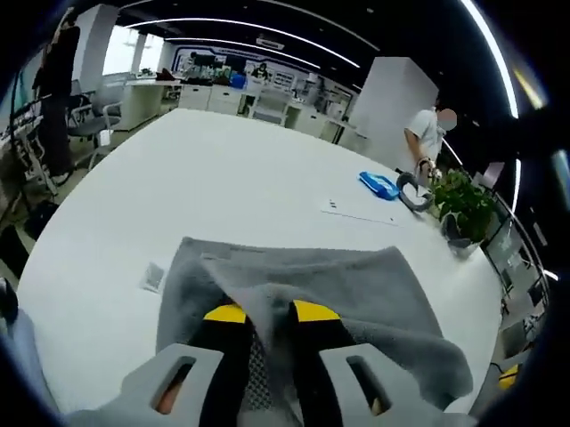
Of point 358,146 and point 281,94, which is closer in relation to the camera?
point 281,94

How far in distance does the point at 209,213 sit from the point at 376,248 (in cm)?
29.1

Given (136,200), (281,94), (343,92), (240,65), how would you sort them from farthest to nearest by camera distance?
(343,92) → (240,65) → (281,94) → (136,200)

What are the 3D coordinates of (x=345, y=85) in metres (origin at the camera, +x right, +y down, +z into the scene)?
(2.096, -4.074, 4.564)

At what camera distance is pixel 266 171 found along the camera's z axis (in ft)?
1.311

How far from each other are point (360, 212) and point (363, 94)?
3.966 m

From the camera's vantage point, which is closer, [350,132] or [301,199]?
[301,199]

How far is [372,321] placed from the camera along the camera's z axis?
18.3 cm

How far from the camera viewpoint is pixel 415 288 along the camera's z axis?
0.239 meters

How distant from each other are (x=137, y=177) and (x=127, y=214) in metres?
0.096

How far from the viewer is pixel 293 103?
7.435 ft

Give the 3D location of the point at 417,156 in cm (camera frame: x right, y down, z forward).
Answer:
(116.1, -50.4, 119.4)

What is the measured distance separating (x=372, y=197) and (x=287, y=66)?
19.669 feet

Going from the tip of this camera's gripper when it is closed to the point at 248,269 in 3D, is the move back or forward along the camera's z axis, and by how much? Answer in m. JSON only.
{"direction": "forward", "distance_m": 0.073}

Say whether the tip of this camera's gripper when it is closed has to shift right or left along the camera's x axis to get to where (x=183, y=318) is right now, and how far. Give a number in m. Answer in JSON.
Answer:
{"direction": "left", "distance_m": 0.079}

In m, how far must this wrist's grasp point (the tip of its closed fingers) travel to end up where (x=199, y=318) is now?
0.077

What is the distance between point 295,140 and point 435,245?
2.048 ft

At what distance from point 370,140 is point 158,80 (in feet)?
12.335

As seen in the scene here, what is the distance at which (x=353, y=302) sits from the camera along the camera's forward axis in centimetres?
20.3

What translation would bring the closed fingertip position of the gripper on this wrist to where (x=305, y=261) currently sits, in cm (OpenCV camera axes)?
(3.7, 0.7, 11.2)

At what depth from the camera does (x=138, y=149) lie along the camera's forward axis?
317 mm

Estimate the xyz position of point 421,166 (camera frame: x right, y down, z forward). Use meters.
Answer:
(1.144, -0.396, 1.139)

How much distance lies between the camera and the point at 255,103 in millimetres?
2111

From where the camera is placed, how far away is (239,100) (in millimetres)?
2023

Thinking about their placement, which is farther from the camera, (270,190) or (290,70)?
(290,70)

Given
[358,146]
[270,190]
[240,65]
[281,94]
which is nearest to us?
[270,190]

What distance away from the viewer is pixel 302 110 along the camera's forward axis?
7.366ft
